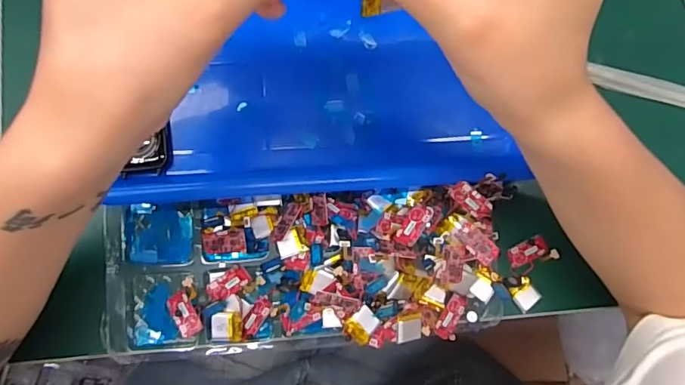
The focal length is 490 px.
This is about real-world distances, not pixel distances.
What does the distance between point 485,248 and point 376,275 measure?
0.075 m

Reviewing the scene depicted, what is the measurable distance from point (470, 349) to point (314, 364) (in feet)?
0.487

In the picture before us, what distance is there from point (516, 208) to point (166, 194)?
9.64 inches

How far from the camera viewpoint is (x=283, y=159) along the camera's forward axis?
14.06 inches

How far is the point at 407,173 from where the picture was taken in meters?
0.366

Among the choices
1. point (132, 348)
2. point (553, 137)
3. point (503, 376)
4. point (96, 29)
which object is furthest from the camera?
point (503, 376)

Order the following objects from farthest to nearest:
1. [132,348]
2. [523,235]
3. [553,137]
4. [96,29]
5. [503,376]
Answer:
1. [503,376]
2. [523,235]
3. [132,348]
4. [553,137]
5. [96,29]

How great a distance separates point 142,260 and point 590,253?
0.284 metres

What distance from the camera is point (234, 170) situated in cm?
34.7

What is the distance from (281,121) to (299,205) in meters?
0.067

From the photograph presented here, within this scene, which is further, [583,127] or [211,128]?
[211,128]

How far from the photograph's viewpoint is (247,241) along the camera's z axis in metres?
0.326

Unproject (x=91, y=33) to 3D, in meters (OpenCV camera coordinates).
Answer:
(-0.076, -0.048, 0.149)

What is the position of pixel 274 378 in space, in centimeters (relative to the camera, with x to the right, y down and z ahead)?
(-6.4, 17.5, 46.3)

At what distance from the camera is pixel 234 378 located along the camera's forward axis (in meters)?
0.457

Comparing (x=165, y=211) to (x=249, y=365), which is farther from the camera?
(x=249, y=365)

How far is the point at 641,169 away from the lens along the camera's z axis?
0.230m

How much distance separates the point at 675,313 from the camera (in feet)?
0.921

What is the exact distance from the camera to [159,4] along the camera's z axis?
0.147 metres

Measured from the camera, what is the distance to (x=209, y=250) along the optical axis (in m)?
0.327

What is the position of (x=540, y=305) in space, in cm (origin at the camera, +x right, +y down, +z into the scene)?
(14.1, 8.1, 35.1)

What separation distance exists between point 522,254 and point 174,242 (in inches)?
9.71

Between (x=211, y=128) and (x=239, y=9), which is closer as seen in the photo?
(x=239, y=9)
